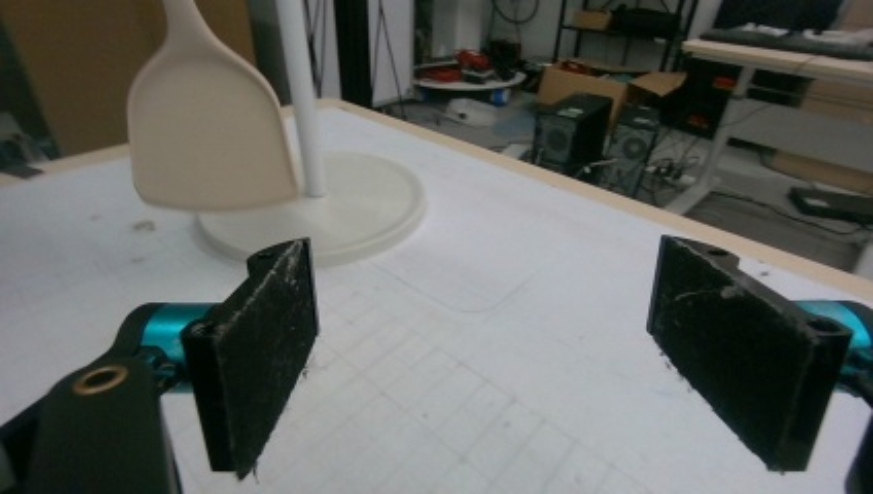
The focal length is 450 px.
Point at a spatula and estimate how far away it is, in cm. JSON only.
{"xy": [211, 155], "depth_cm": 28.8}
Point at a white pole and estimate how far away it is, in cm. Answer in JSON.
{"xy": [301, 79], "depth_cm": 36.3}
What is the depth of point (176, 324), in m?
0.07
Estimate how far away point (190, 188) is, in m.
0.29
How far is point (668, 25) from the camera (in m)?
2.58
